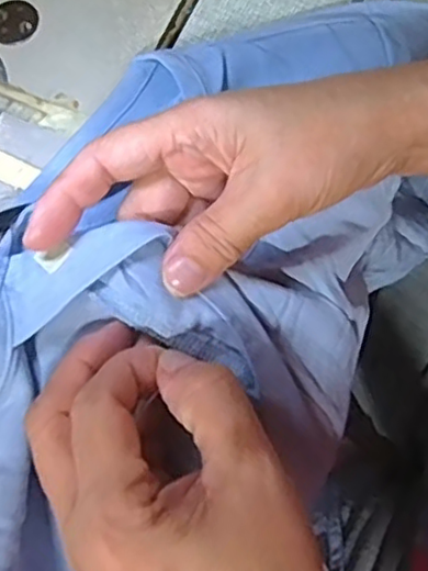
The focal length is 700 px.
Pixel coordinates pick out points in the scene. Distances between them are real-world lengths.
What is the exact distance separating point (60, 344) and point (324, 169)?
0.115 meters

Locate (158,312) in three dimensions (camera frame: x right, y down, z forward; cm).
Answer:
(-1.9, 0.8, 25.7)

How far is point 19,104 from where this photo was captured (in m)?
0.312

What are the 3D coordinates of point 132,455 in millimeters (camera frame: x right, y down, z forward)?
(-24, 49, 227)

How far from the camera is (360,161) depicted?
242 millimetres

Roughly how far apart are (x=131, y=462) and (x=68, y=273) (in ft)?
0.231

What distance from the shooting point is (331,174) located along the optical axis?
23.9 cm

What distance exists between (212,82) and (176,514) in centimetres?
16.9

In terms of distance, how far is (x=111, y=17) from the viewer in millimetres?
322

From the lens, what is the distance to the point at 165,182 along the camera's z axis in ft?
0.862

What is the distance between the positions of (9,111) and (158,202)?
0.325 ft

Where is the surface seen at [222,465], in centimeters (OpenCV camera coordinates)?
(0.3, 5.2, 22.7)

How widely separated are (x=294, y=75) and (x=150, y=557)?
197 millimetres

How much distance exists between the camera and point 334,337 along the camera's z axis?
0.287 metres

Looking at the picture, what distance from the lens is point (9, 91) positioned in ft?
1.031

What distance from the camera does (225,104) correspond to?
0.241 meters

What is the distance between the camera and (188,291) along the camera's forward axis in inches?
10.16

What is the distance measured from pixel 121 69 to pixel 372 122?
0.435ft
